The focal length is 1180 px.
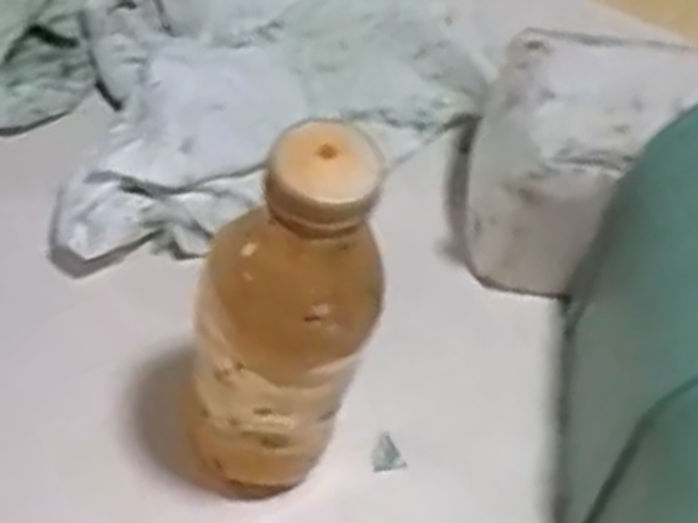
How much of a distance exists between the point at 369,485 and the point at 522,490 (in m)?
0.074

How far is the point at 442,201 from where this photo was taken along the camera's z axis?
0.664m

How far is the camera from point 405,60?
690mm

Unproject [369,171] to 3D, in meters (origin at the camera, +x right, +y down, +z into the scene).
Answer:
(0.006, -0.030, 0.399)

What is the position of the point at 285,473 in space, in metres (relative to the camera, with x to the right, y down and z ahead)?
(-0.029, 0.094, 0.524)

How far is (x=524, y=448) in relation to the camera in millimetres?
584

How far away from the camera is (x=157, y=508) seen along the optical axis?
1.782ft

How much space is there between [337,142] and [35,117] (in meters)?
0.305

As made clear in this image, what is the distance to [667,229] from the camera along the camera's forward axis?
19.67 inches

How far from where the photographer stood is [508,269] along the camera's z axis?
612mm

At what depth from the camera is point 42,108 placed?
0.647 m

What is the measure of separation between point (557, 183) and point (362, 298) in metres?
0.165

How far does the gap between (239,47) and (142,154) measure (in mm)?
85

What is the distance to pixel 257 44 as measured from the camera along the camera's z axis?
0.630 meters

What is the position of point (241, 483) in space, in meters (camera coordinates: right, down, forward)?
(-0.050, 0.102, 0.541)

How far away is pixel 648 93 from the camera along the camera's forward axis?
0.597m

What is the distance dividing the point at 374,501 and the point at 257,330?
14.5cm

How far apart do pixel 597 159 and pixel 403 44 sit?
0.559ft
